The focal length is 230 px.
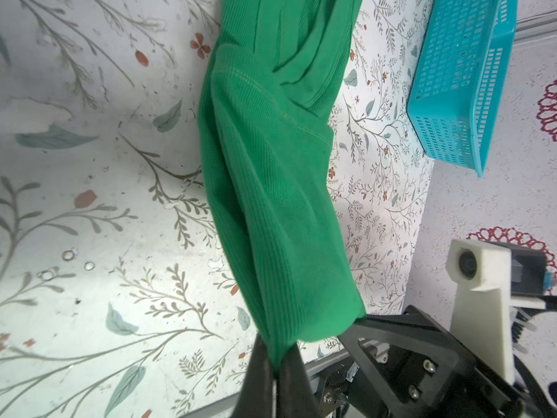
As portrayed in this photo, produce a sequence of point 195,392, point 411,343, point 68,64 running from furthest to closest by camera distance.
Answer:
point 195,392 > point 411,343 > point 68,64

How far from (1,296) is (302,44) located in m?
0.263

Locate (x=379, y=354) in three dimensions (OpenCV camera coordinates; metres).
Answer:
(0.075, 0.102, 0.176)

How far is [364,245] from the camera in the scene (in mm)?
378

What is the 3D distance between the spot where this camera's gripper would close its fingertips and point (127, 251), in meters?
0.111

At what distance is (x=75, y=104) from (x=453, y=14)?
1.774 ft

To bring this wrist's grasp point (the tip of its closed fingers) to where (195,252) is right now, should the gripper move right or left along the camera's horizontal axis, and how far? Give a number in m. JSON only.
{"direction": "left", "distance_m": 0.063}

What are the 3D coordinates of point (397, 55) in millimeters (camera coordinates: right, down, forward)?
(185, -224, 363)

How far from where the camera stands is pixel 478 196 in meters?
0.581

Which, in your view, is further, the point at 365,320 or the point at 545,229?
the point at 545,229

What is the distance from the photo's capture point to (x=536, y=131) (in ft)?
1.749

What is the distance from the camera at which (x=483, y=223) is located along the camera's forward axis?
22.31 inches

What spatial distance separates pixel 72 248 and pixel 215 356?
0.459 ft

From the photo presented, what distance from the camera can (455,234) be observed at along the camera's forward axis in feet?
1.963

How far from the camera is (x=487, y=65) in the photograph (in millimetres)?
533

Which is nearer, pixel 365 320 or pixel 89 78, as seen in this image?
pixel 89 78

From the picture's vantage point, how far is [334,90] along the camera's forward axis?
25.0 centimetres

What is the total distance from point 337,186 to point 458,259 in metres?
0.152

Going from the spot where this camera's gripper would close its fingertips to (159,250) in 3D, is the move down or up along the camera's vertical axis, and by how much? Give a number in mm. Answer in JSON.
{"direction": "up", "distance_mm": 24}

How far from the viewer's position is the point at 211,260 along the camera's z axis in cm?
19.0

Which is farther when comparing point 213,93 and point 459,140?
point 459,140

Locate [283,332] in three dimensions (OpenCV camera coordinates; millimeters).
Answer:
(2, 40, 83)

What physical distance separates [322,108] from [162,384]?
26.3 centimetres

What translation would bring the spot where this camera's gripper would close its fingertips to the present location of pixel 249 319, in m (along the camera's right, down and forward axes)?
(-0.027, 0.051, 0.135)

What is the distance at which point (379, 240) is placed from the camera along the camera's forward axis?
41.8 cm

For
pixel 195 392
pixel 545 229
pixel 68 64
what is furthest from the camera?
pixel 545 229
